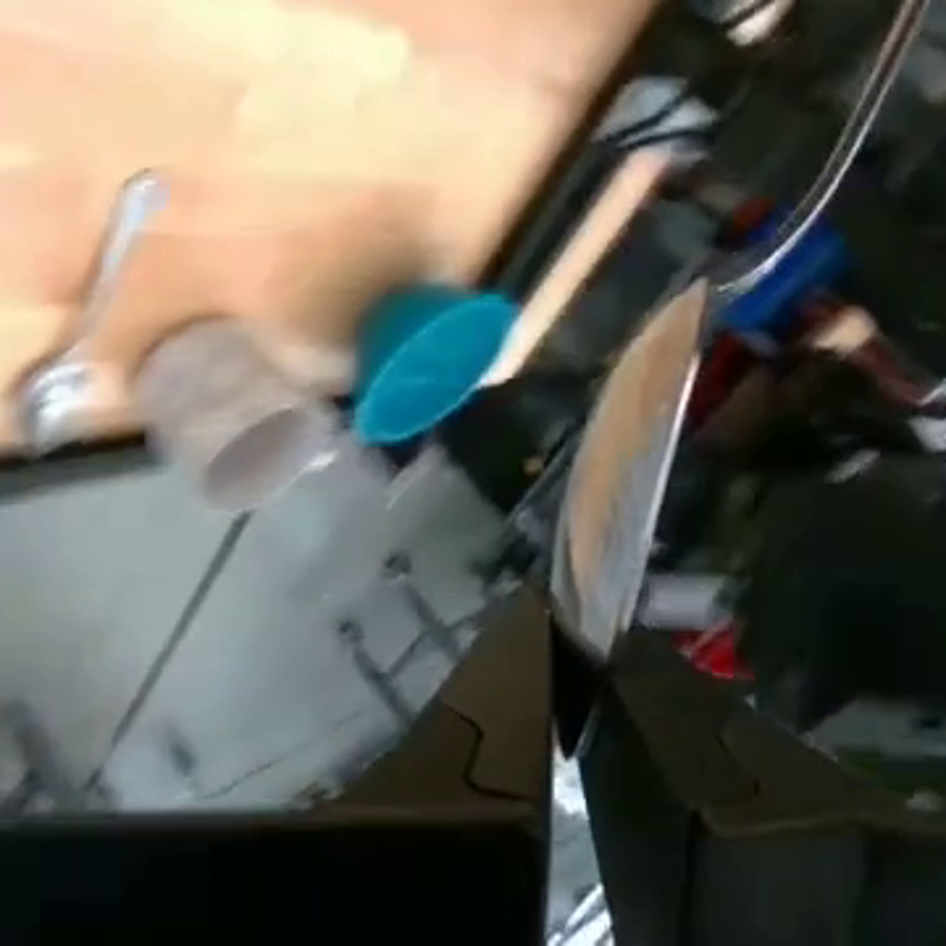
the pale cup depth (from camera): 50.7 cm
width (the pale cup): 9.0 cm
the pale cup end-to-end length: 12.7 cm
